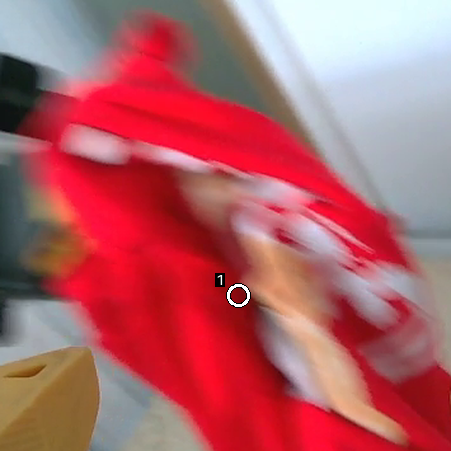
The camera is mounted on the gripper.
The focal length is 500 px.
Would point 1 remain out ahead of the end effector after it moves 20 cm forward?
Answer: Nope
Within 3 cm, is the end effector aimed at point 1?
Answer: Nope
